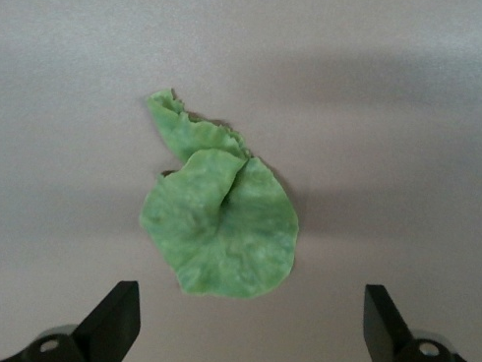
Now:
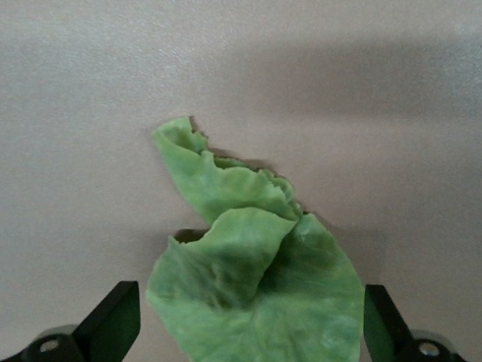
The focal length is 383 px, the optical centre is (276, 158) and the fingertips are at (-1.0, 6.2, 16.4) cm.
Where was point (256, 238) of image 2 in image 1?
[218, 171]
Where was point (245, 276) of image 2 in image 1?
[210, 199]
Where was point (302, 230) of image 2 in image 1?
[250, 168]
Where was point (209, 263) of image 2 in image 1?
[185, 189]
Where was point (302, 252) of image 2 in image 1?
[250, 184]
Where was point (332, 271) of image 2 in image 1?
[272, 196]
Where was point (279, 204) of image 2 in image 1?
[234, 149]
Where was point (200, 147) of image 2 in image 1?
[178, 109]
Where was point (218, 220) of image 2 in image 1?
[191, 158]
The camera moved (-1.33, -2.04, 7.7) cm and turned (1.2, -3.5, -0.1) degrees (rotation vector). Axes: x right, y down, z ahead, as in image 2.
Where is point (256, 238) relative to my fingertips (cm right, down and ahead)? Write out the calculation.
Same point in image 1: (218, 171)
Lens distortion: small
With the camera's turn undone = (218, 171) rotated by (-1.2, 3.5, 0.1) degrees = (242, 179)
Disparity in y = 179 − 238 = -59 px
Pixels from centre = 179 − 158 = 21 px
Depth = (focal length × move down − pixels from centre × move ahead) / disparity = (383 × (-2.04) − 21 × 7.7) / (-59) = (-781.32 − 161.7) / (-59) = -943.02 / (-59) = 16.0 cm
Right of the camera = (x − centre x) × depth / focal length = (256 − 276) × 16.0 / 383 = -0.8 cm
Down from the camera = (y − centre y) × depth / focal length = (238 − 158) × 16.0 / 383 = 3.3 cm
From the fingertips = (right, down, depth) − fingertips = (-0.8, 3.3, 16.0) − (-1.0, 6.2, 16.4) = (0.2, -2.9, -0.4) cm
Between the fingers? no
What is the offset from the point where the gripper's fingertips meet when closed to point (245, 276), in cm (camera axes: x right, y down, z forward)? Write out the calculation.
Same point in image 1: (210, 199)
Lens distortion: small
With the camera's turn undone = (210, 199) rotated by (-1.2, 3.5, 0.1) degrees = (234, 207)
Disparity in y = 207 − 276 = -69 px
Pixels from centre = 207 − 158 = 49 px
Depth = (focal length × move down − pixels from centre × move ahead) / disparity = (383 × (-2.04) − 49 × 7.7) / (-69) = (-781.32 − 377.3) / (-69) = -1158.62 / (-69) = 16.8 cm
Right of the camera = (x − centre x) × depth / focal length = (245 − 276) × 16.8 / 383 = -1.4 cm
Down from the camera = (y − centre y) × depth / focal length = (276 − 158) × 16.8 / 383 = 5.2 cm
From the fingertips = (right, down, depth) − fingertips = (-1.4, 5.2, 16.8) − (-1.0, 6.2, 16.4) = (-0.4, -1.0, 0.4) cm
Between the fingers? yes
